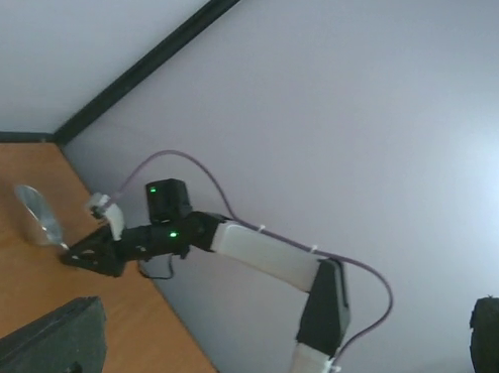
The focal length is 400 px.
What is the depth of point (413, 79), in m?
0.82
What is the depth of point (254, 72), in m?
0.86
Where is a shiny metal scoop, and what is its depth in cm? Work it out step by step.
Position in the image: (42, 230)
Edges: (32, 187), (47, 245)
Span in pixels = sqrt((47 - 32)**2 + (245 - 187)**2) = 60 px
Real span ~ 9.9 cm
Distance from the camera = focal length * real span / span in pixels = 400 * 9.9 / 60 = 66.0 cm
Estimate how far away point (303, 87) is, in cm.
85.3
